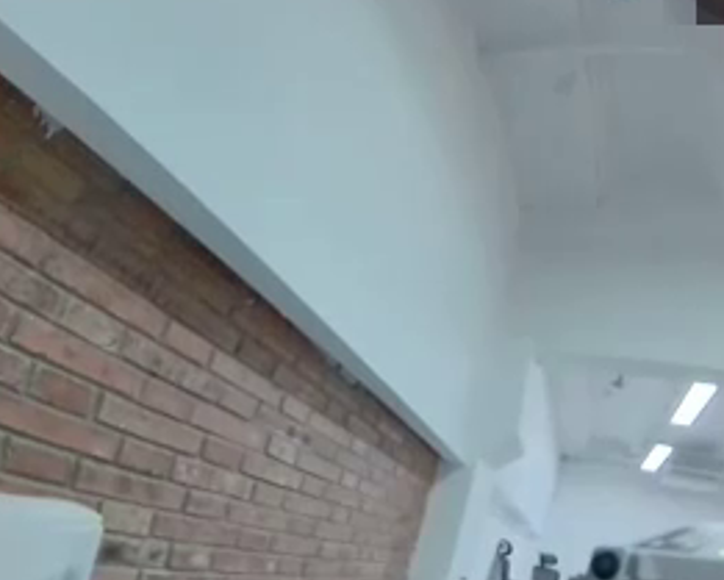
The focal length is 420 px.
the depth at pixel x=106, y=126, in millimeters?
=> 558mm
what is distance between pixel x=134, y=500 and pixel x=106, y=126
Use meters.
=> 0.609m
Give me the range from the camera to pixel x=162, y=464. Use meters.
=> 0.689m
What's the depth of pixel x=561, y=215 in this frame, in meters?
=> 2.579m
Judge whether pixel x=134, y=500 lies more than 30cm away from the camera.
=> yep
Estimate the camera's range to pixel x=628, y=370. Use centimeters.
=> 197.2cm
